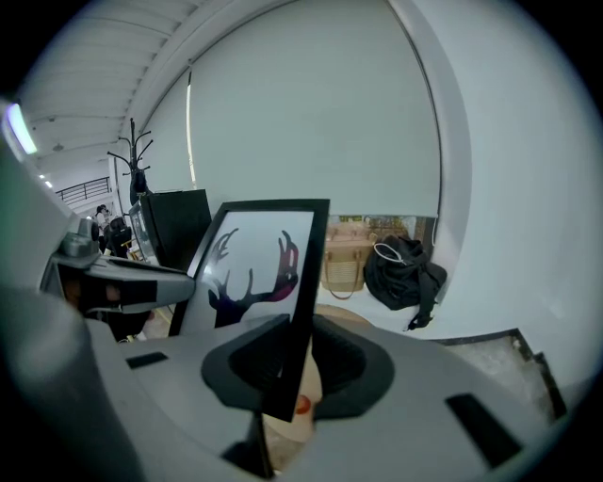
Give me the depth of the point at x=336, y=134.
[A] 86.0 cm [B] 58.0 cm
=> [B]
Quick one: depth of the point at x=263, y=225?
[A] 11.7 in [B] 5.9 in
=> [B]
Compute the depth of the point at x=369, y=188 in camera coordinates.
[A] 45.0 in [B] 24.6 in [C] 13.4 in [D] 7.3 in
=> [B]
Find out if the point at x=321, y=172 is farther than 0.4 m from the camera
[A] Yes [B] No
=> [A]
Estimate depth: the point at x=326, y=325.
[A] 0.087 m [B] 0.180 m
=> [A]
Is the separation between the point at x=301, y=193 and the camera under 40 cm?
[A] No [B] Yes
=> [A]
